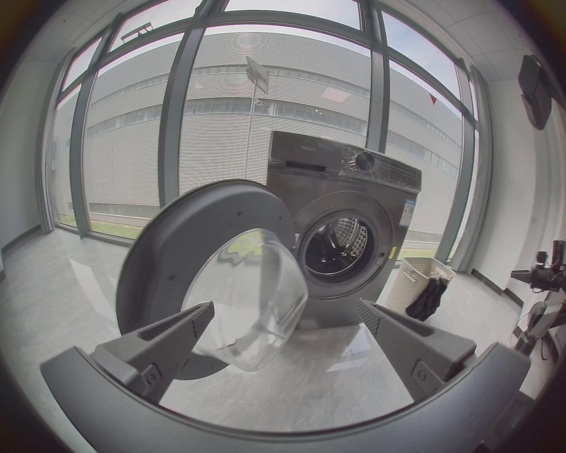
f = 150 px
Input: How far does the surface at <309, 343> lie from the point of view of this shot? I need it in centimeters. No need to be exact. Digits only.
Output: 62
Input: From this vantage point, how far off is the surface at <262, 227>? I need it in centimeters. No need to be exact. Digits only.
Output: 29
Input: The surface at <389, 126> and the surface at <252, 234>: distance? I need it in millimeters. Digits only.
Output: 1400
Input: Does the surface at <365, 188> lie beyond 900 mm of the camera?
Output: no
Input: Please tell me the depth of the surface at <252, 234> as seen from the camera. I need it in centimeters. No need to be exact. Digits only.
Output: 27
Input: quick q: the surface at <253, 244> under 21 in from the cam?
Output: yes
